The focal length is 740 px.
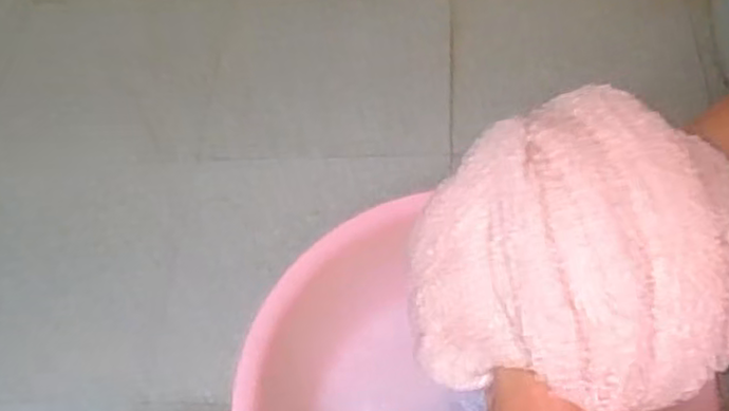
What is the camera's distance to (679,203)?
329mm

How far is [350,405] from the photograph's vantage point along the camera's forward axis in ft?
2.171

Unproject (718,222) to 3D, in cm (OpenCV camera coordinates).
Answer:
(16.2, 0.8, 33.3)

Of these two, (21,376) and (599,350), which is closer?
(599,350)

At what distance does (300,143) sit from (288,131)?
2.4 centimetres

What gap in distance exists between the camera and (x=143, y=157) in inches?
34.30

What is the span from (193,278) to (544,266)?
51.9 cm

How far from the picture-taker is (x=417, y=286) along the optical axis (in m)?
0.391

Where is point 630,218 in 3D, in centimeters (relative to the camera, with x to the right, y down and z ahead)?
(11.9, 0.6, 32.8)

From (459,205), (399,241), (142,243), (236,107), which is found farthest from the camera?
(236,107)

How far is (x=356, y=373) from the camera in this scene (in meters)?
0.675

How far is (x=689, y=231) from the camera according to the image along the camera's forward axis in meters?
0.326

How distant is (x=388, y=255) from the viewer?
66.7 cm

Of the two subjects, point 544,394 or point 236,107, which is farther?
point 236,107

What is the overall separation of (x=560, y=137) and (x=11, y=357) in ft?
2.023

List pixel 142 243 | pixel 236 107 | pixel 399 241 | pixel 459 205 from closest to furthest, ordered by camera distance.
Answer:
1. pixel 459 205
2. pixel 399 241
3. pixel 142 243
4. pixel 236 107

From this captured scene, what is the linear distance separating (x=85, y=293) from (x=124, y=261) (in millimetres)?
50

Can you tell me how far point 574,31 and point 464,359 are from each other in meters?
0.716

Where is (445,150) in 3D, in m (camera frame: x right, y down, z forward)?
(0.093, -0.062, 0.846)

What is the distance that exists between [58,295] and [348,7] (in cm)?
50.9

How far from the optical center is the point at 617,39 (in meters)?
0.976

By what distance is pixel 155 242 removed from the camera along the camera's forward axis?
2.622ft

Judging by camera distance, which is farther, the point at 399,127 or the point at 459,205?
the point at 399,127
